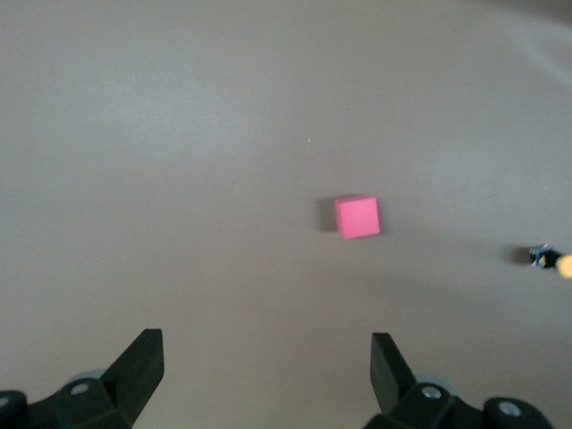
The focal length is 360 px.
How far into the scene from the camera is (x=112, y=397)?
0.117 meters

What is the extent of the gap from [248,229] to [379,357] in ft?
1.675

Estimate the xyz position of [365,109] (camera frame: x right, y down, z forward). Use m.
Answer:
(0.136, -0.181, 0.609)

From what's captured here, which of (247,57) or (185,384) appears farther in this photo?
(185,384)

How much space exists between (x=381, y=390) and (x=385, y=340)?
0.018m

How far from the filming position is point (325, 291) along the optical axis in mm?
654

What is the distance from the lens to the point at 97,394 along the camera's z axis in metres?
0.104

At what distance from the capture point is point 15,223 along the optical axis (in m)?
0.639

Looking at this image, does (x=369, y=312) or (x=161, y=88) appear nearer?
(x=161, y=88)

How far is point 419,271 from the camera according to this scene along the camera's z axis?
0.648 meters

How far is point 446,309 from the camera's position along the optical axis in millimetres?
657

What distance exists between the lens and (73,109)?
2.005 ft

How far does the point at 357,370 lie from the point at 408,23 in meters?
0.630

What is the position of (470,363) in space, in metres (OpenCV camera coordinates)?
(0.356, 0.289, 0.673)

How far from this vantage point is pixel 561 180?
62.4 centimetres

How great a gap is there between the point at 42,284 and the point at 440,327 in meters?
0.750

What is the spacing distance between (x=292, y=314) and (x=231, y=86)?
423 mm

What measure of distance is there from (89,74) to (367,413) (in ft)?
2.647

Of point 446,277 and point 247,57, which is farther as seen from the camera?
point 446,277

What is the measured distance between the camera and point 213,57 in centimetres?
59.9

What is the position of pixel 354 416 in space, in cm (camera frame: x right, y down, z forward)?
(13.6, 40.0, 68.9)
